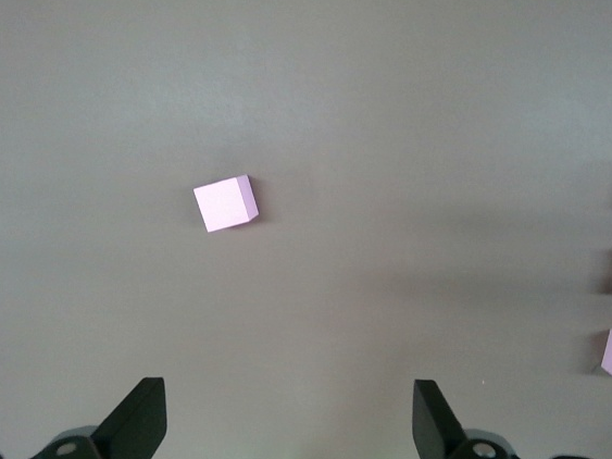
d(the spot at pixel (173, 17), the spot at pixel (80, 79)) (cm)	16.3
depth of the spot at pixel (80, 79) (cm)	61.5
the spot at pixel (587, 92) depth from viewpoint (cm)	53.9
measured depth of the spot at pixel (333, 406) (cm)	66.1
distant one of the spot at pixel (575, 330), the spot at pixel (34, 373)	spot at pixel (34, 373)
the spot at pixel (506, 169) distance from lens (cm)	56.7
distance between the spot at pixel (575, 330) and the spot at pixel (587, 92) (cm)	32.9
